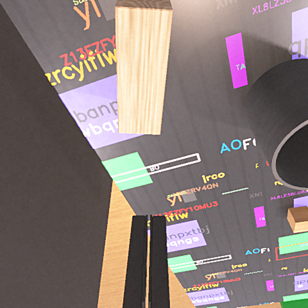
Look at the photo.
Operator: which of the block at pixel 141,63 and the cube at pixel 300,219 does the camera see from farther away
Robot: The cube.
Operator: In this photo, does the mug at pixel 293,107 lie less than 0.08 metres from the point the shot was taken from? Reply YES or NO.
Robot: NO.
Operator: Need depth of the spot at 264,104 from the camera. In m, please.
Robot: 0.236 metres.
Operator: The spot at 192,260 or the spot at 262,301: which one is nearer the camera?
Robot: The spot at 192,260.
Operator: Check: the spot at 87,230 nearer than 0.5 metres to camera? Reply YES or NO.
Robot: NO.
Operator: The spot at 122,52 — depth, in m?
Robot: 0.187 metres.
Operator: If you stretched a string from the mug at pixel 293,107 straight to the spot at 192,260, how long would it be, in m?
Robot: 0.357 metres.
